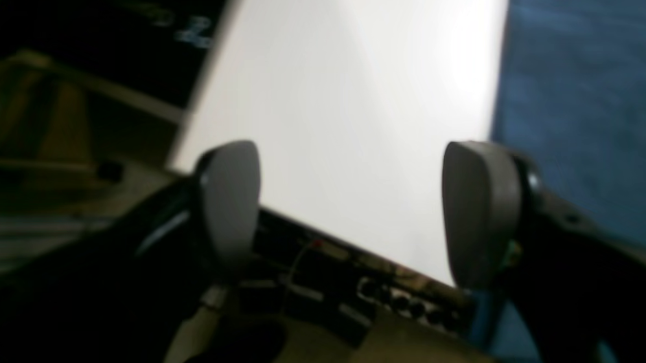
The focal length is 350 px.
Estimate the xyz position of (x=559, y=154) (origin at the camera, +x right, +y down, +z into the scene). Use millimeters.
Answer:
(135, -16, 189)

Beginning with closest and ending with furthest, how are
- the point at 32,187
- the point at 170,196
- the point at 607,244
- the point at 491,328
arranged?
the point at 607,244, the point at 170,196, the point at 491,328, the point at 32,187

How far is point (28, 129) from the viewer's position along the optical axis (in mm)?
1254

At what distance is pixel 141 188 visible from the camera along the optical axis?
1.118 meters

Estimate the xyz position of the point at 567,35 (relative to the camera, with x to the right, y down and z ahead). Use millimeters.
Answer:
(146, -87, 197)

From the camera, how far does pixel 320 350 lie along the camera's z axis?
0.940 metres

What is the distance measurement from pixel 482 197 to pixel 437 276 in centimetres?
13.4

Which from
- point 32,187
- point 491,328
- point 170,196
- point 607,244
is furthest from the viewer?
point 32,187

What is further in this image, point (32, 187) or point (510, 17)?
point (32, 187)

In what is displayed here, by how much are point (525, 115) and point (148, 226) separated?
0.202 m

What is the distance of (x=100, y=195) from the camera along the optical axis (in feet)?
3.768

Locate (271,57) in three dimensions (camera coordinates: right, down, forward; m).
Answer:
(-0.034, -0.082, 0.238)

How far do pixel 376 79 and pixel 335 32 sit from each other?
0.043 meters

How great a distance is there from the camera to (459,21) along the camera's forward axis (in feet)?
0.700

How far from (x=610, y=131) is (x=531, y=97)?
0.047 meters

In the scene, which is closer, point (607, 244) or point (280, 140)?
point (607, 244)

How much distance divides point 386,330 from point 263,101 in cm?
82.3

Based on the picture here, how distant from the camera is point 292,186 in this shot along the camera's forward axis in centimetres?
22.5

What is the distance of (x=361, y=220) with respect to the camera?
0.694 ft

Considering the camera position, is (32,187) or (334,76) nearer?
(334,76)

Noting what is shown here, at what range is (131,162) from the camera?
1.139m

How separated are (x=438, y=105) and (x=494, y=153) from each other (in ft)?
0.464

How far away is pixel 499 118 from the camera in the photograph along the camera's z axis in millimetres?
200
